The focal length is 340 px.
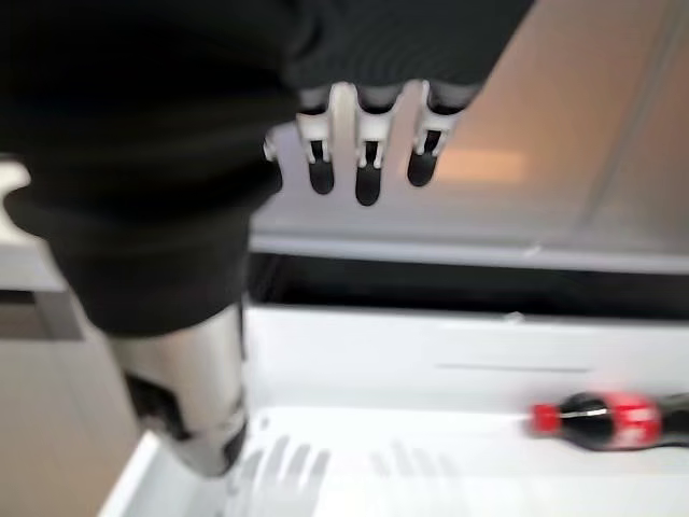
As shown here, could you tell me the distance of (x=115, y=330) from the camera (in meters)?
0.075

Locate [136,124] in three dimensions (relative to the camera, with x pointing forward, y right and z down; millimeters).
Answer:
(50, -28, -22)

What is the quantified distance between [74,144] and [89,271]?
25mm

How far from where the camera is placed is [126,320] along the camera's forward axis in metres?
0.072

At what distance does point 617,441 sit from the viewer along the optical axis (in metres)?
0.306

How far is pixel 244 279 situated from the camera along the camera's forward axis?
80 mm

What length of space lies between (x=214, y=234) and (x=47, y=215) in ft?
0.088

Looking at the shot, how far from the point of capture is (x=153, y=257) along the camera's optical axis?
63mm

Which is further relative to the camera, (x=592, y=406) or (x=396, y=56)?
(x=592, y=406)

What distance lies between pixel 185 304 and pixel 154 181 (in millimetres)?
26

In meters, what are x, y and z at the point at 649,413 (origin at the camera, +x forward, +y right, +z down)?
(0.303, 0.289, 0.124)

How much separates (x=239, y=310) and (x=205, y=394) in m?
0.025

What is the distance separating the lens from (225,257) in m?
0.070

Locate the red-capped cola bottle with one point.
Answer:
(603, 420)

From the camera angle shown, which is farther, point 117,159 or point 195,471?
point 195,471

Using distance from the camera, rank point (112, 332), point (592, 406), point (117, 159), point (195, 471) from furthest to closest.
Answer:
point (592, 406), point (195, 471), point (112, 332), point (117, 159)

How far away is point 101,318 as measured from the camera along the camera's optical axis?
0.073m

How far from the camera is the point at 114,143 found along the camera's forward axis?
50mm
